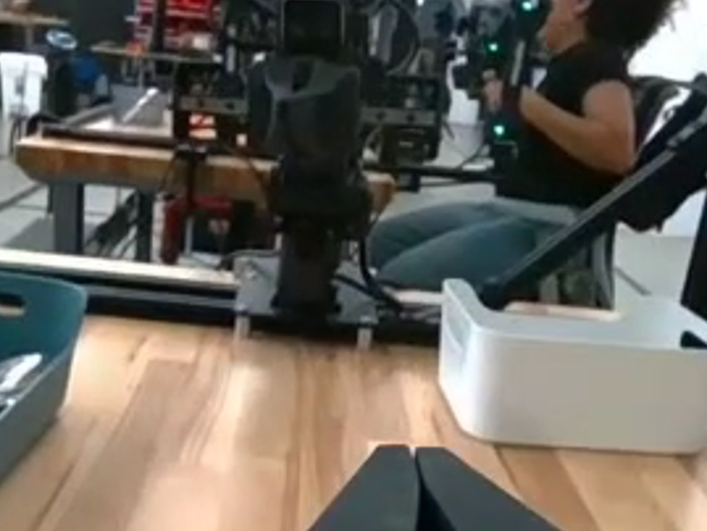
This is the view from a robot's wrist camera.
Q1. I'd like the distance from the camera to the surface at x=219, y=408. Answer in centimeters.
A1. It's 58.6 centimeters away.

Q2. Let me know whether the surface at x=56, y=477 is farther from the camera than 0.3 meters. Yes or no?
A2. Yes

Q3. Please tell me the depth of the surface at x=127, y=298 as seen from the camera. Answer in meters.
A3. Roughly 0.755 meters from the viewpoint.

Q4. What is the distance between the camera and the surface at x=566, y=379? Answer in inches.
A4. Around 22.2 inches.

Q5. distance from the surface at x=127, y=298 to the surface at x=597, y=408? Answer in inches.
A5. About 16.3 inches.

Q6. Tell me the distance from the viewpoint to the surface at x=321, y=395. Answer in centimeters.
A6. Depth: 63.2 centimeters.

